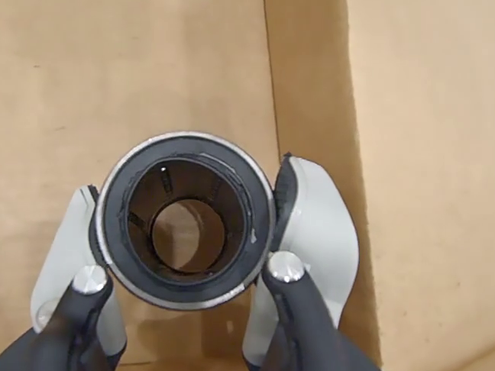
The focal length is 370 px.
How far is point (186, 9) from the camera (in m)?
0.19
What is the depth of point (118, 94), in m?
0.18
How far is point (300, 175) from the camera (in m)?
0.11
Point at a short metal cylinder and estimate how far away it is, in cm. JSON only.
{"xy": [184, 214], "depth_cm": 18.1}
